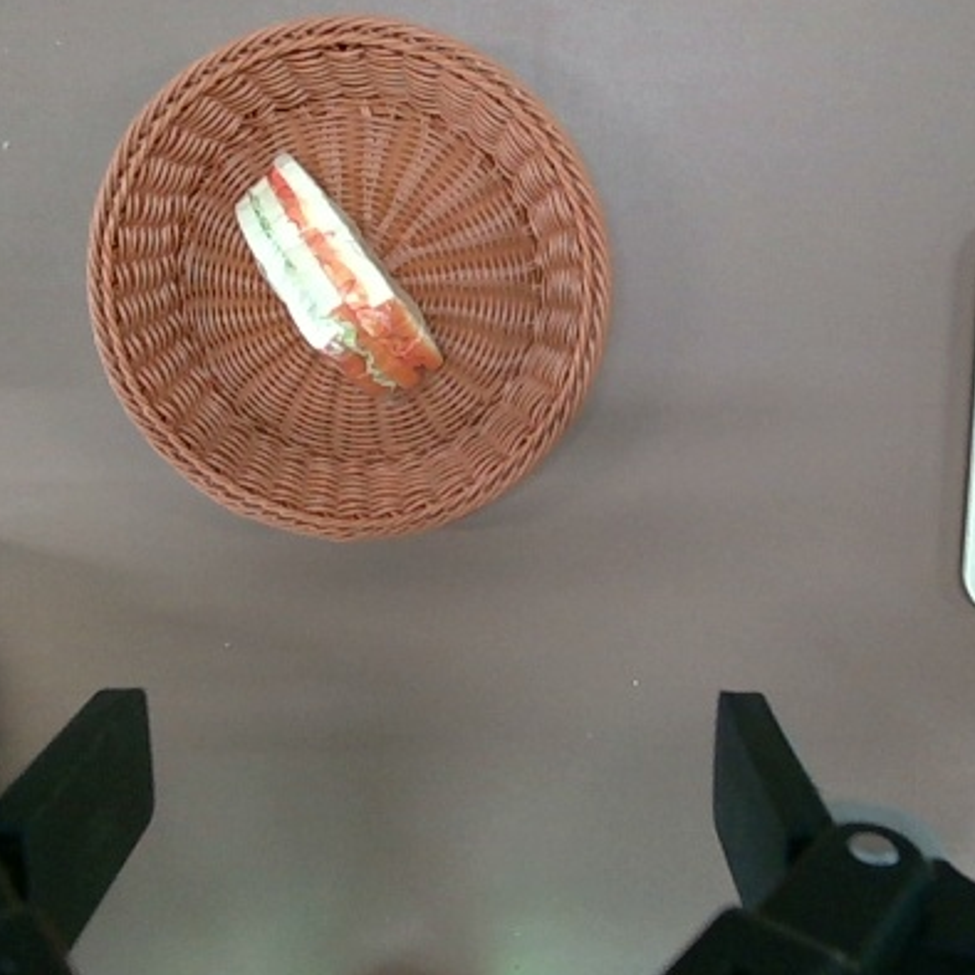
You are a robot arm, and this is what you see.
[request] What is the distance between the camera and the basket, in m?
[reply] 0.569 meters, roughly.
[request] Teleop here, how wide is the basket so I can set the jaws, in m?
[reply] I'd estimate 0.290 meters.
